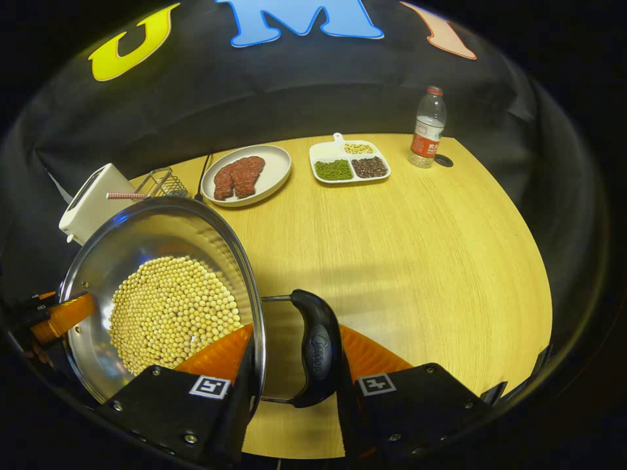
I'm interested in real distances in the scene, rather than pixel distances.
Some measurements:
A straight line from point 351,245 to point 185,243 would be 9.3 inches long.
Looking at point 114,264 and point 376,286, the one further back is point 376,286.
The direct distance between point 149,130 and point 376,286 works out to 28.3 inches.
